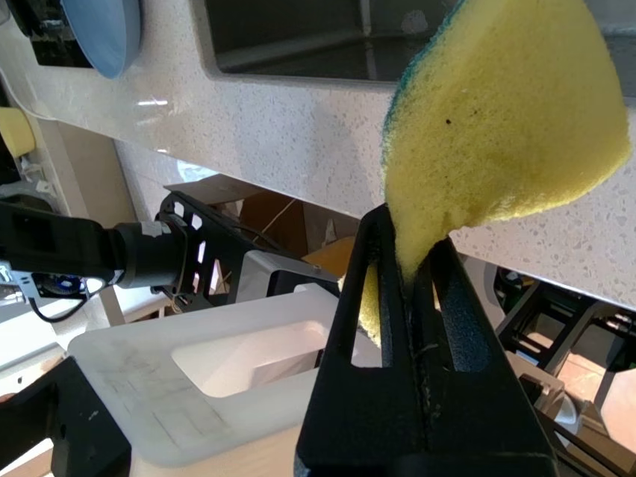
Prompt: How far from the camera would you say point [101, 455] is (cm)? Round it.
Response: 26 cm, roughly.

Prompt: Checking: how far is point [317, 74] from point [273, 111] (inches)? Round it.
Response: About 2 in apart.

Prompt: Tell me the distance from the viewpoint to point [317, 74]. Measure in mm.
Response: It's roughly 397 mm from the lens.

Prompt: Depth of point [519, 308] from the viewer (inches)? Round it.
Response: The camera is 36 in from point [519, 308].

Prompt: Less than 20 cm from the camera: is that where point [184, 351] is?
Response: no

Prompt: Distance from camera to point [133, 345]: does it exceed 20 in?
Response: no

